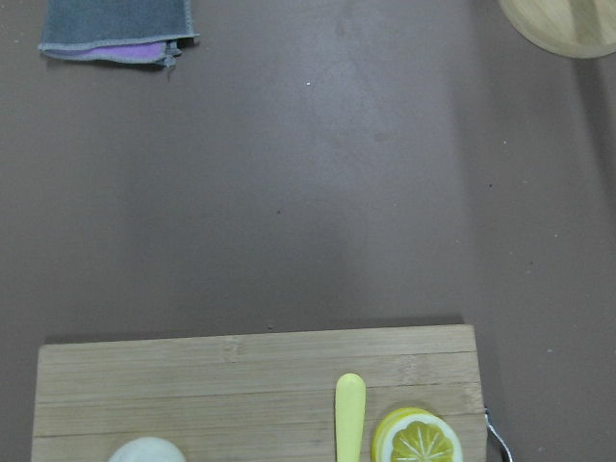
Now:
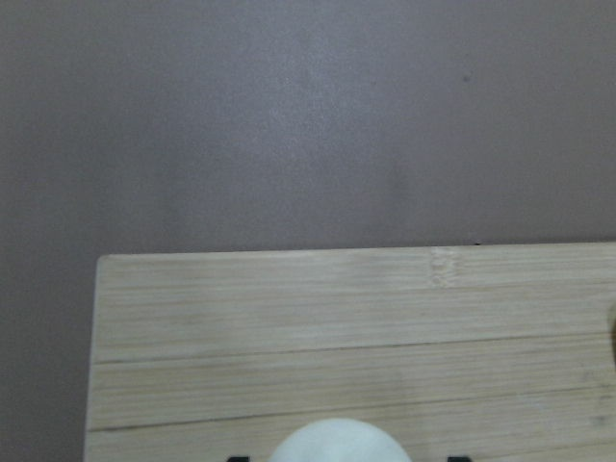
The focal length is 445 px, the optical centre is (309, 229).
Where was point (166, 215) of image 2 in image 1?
[81, 316]
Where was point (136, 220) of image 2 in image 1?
[65, 320]
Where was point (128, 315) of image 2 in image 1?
[53, 378]
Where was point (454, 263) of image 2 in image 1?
[238, 347]
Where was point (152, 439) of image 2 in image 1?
[63, 442]
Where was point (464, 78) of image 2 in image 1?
[277, 212]
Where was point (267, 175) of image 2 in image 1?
[140, 289]
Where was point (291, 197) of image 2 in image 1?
[154, 302]
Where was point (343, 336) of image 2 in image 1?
[165, 390]
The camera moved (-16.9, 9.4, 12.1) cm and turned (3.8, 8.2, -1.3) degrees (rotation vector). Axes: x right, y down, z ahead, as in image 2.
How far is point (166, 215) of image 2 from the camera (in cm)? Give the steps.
Match in image 1: (81, 316)
Lens distortion: small
Without the rotation = (81, 316) rotated by (-3.8, -8.2, 1.3) degrees = (-14, 350)
Shift in x = -14 − 166 = -180 px
Pixels from centre = -14 − 309 = -323 px
Depth = (focal length × move right − pixels from centre × move ahead) / shift = (445 × (-16.9) − (-323) × 12.1) / (-180) = (-7520.5 − (-3908.3)) / (-180) = -3612.2 / (-180) = 20.1 cm
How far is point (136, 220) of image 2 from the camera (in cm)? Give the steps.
Match in image 1: (65, 320)
Lens distortion: small
Without the rotation = (65, 320) rotated by (-3.8, -8.2, 1.3) degrees = (-33, 355)
Shift in x = -33 − 136 = -169 px
Pixels from centre = -33 − 309 = -342 px
Depth = (focal length × move right − pixels from centre × move ahead) / shift = (445 × (-16.9) − (-342) × 12.1) / (-169) = (-7520.5 − (-4138.2)) / (-169) = -3382.3 / (-169) = 20.0 cm
